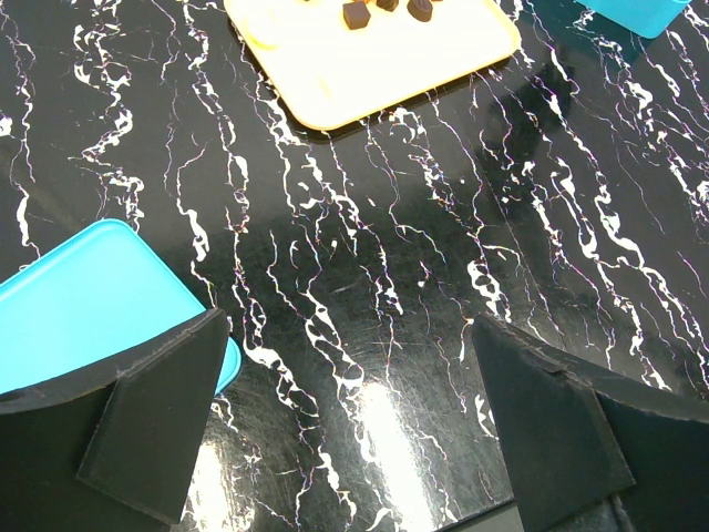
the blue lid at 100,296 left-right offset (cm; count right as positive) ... -21.6
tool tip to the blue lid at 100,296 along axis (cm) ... 13.5
